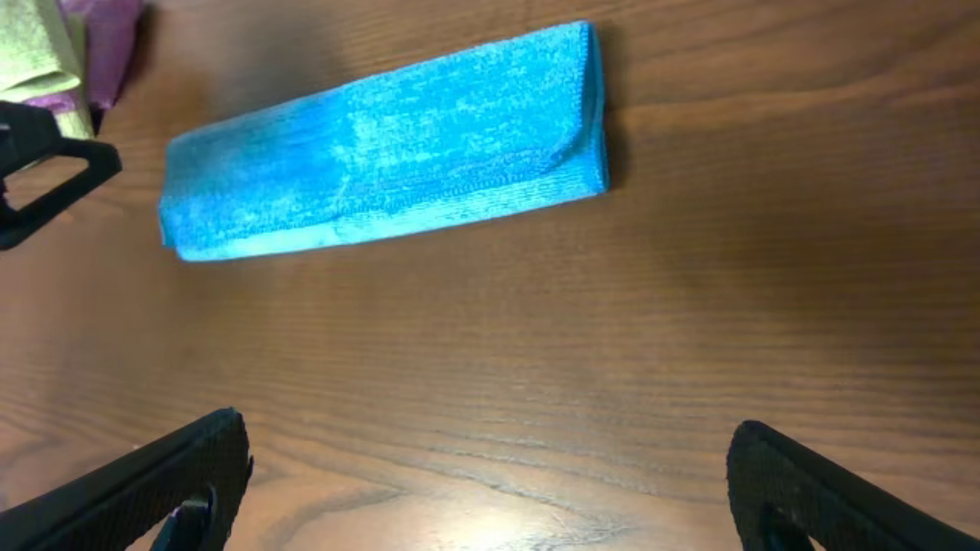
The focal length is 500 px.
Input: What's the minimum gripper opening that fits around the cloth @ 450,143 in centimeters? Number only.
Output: 9.7
